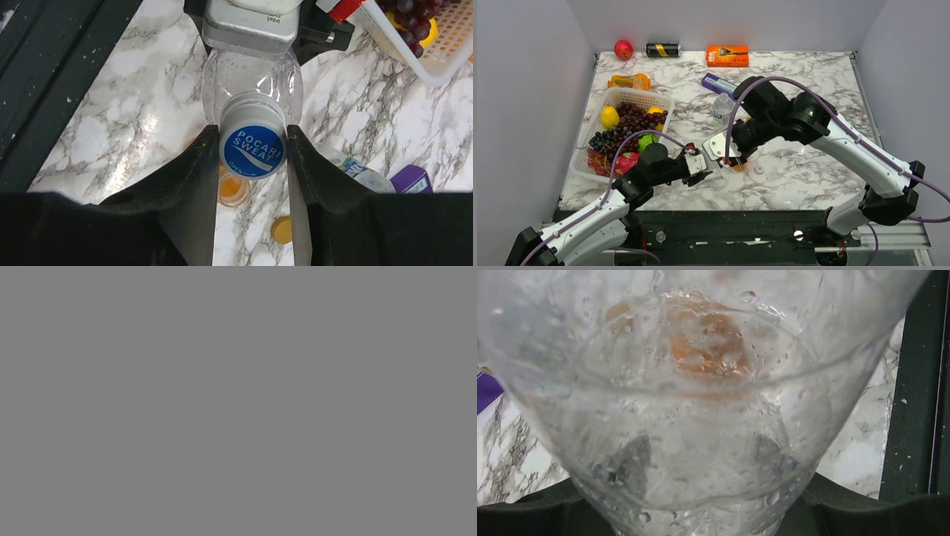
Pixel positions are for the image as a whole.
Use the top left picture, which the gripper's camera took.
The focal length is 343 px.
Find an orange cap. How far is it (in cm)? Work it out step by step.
Position in the image: (282, 230)
Edges: (279, 217), (282, 244)
Size in pixels = sqrt((282 - 279)^2 + (244 - 217)^2) = 27 px
Actual size ≈ 4.2 cm
Distance = focal length * actual size / size in pixels = 343 * 4.2 / 27 = 53.4 cm
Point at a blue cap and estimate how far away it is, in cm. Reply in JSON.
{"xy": [253, 151], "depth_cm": 13.8}
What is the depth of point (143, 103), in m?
0.414
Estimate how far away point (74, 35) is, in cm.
37.7
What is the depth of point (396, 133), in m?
0.586
